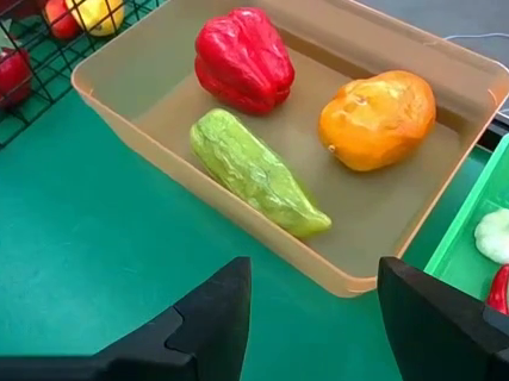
Question: Estimate the left/right move needed to align the gripper with the green cucumber at (255, 173). I need it in centimeters. No need to be exact. Tell me briefly.
Answer: Something like 3cm to the left.

Question: Tell me how far the end effector's fingertips are from the white bulb at (504, 233). I need it in centimeters. No need to be exact. Tell me briefly.
Answer: Roughly 18cm.

Question: Suppose you drive the end effector forward by 16cm. Would you still come up short of the tan tray at (302, 255)? (Y/N)
Answer: N

Question: If the end effector travels 30cm straight along where it's pointed, does it stop short of the green cucumber at (255, 173)? (Y/N)
Answer: N

